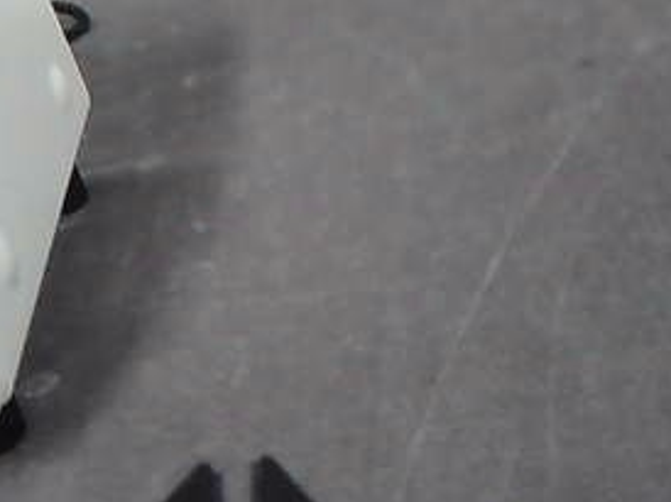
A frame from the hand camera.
Looking at this photo, what's the depth of point (483, 175)? Round it. Say it as you would aloud.

Forty-one centimetres.

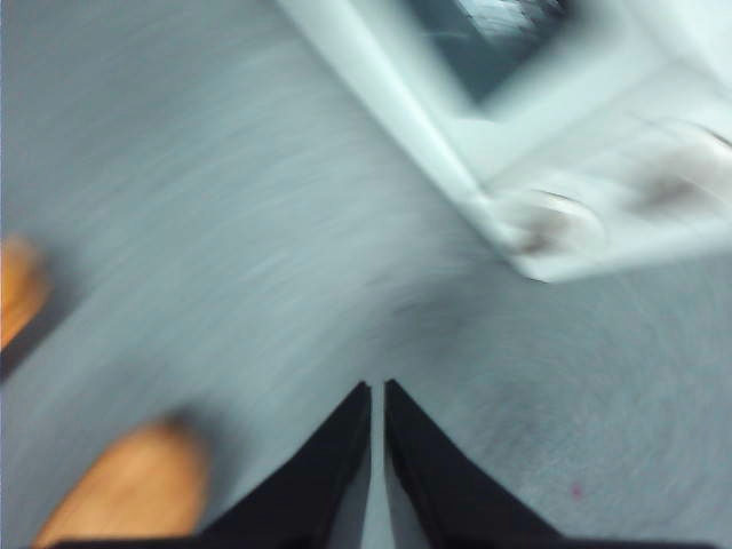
Looking at this photo, what's the depth of point (351, 329)? Round it. Say it as you would aloud.

Thirty centimetres.

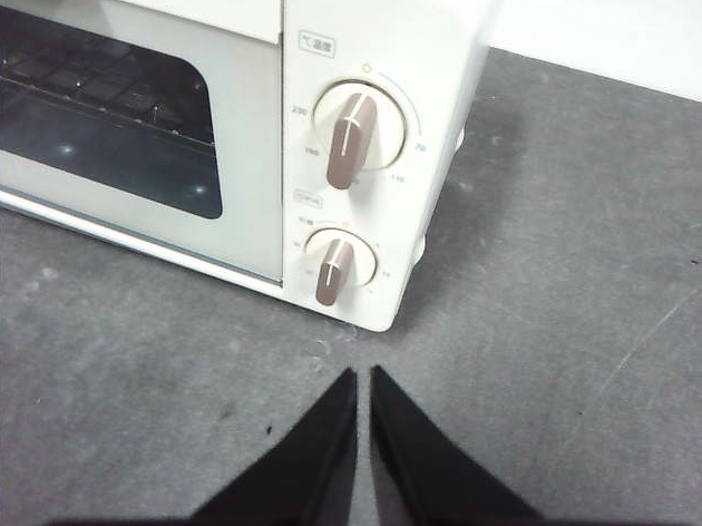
Looking at this photo, what's the depth of point (108, 125)? Round it. Say it as you would aloud.

Twenty-four centimetres.

